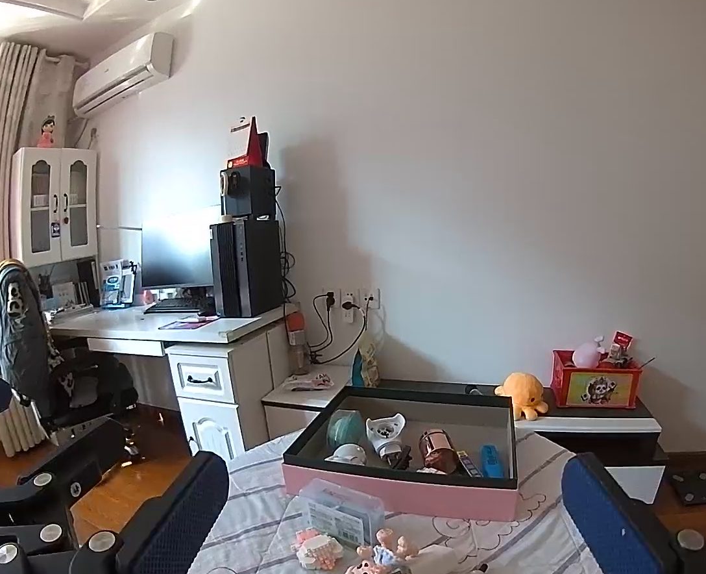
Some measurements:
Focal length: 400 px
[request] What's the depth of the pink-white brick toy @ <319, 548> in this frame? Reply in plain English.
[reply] The camera depth at the pink-white brick toy @ <319, 548> is 0.33 meters.
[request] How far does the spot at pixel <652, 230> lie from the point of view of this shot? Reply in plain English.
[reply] From the lens, the spot at pixel <652, 230> is about 1.30 meters away.
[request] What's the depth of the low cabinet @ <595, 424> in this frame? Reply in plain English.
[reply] Along the camera's viewing axis, the low cabinet @ <595, 424> is 1.13 meters out.
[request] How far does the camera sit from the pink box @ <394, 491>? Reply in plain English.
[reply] The pink box @ <394, 491> appears at a camera distance of 0.41 meters.
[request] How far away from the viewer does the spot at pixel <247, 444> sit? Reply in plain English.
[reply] By my estimate, the spot at pixel <247, 444> is 1.36 meters from the camera.
